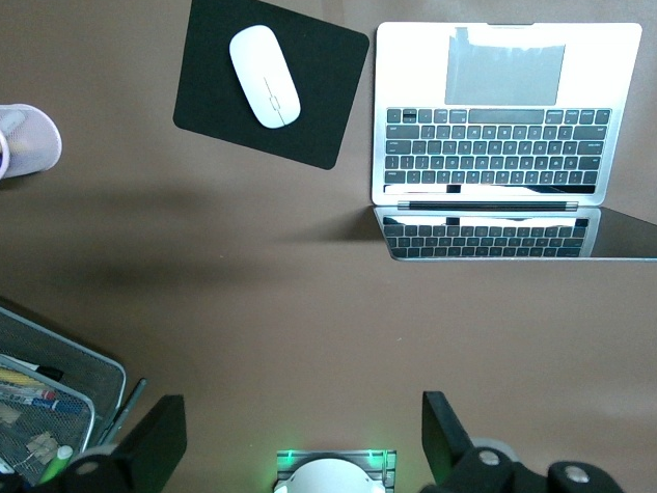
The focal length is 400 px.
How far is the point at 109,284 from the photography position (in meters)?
0.563

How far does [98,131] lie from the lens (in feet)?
1.636

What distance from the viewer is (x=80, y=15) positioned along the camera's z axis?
459 mm

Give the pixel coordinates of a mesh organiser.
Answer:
[48, 396]

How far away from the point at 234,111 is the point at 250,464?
0.555m

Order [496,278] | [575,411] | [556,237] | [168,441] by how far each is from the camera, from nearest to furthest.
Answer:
[168,441] < [556,237] < [496,278] < [575,411]

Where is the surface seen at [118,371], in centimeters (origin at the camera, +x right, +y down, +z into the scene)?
(-29.0, 17.3, 55.3)

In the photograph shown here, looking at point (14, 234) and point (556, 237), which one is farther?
point (14, 234)

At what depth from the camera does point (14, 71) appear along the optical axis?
47.8 centimetres

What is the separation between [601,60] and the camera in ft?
1.527

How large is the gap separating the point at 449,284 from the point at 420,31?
322 millimetres

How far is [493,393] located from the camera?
616 millimetres

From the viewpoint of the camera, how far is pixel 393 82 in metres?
0.474

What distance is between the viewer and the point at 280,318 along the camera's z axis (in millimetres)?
577

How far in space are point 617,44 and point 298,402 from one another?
630 mm

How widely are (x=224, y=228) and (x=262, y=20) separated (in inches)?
10.05

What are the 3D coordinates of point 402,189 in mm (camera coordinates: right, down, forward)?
(94, -73, 514)

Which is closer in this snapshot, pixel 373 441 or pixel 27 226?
pixel 27 226
